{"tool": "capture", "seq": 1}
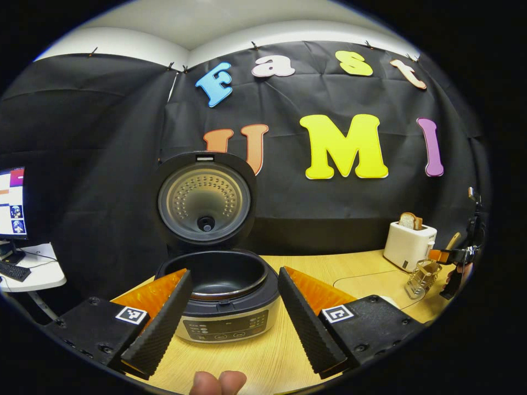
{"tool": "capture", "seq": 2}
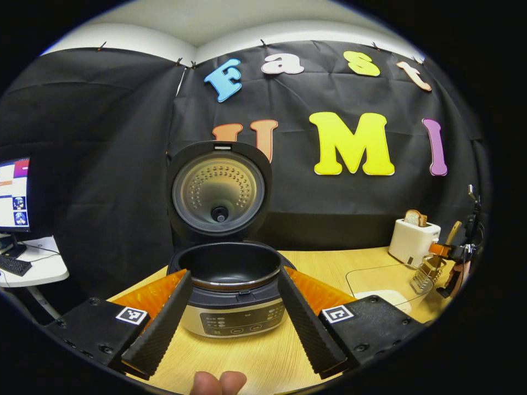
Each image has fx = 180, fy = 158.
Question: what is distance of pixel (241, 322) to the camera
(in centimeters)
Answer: 17.0 cm, roughly.

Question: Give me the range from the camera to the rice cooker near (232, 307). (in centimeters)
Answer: That's 16.4 cm.

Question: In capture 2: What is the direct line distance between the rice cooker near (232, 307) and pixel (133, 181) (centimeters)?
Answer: 78.9 cm or so.

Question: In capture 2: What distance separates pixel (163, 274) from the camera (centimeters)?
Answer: 40.6 cm.

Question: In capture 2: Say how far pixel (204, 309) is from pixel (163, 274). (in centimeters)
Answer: Approximately 35.1 cm.

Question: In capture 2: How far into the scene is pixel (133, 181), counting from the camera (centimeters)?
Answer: I'd estimate 65.6 cm.

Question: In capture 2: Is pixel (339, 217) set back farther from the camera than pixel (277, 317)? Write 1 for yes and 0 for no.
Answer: 1

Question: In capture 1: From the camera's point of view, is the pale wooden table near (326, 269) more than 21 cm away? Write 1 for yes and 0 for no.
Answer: 1

